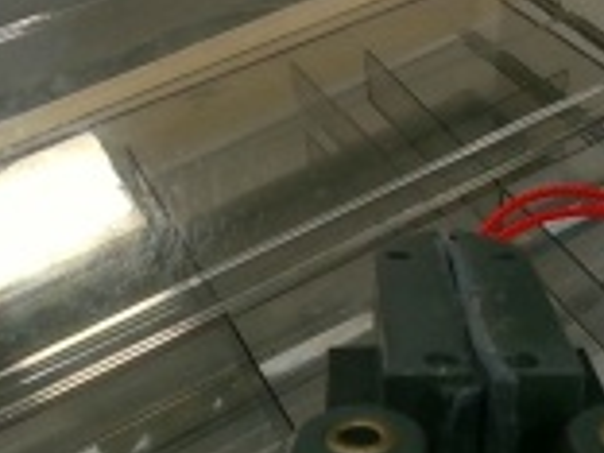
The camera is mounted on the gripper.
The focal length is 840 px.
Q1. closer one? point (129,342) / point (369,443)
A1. Point (369,443)

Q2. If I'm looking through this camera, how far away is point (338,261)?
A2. Around 0.178 m

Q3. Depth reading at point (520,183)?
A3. Around 0.199 m

